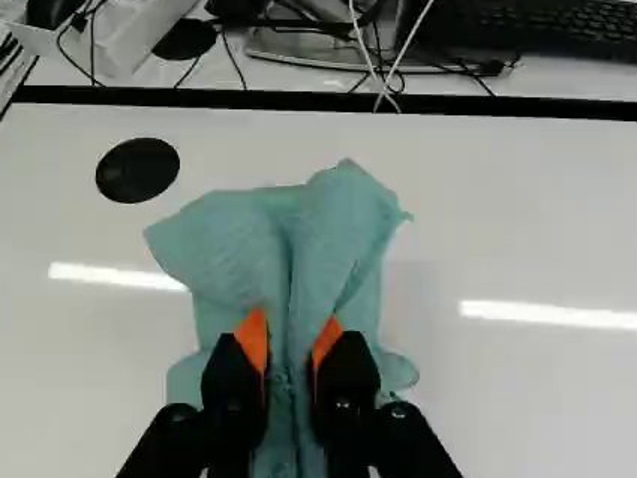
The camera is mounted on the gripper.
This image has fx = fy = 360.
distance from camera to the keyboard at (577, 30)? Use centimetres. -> 46.3 centimetres.
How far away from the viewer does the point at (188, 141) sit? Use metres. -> 0.394 metres.
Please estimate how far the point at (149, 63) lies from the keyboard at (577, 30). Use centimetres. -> 52.7 centimetres.
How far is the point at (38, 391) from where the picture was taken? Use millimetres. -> 251 millimetres.
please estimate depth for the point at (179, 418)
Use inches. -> 4.5 inches.
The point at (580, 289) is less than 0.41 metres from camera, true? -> Yes.
